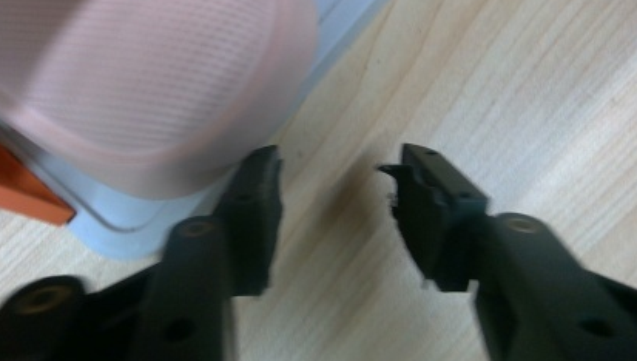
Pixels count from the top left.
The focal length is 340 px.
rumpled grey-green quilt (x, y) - not visible
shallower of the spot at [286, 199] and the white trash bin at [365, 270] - not in frame
the pink slipper at [145, 80] depth (from camera) - 3.6 inches
the spot at [333, 287] depth (from camera) - 4.8 inches
d(the spot at [603, 138], the spot at [82, 181]) - 7.6 inches
